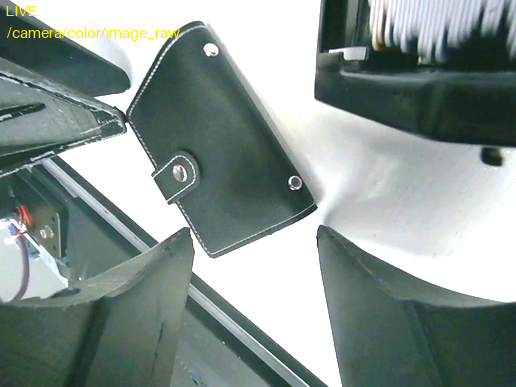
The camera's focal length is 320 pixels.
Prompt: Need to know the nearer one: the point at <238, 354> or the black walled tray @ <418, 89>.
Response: the black walled tray @ <418, 89>

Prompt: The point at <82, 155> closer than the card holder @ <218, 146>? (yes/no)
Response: no

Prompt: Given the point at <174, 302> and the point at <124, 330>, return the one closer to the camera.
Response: the point at <124, 330>

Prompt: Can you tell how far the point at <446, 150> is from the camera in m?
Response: 0.116 m

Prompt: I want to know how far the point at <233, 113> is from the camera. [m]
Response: 0.146 m

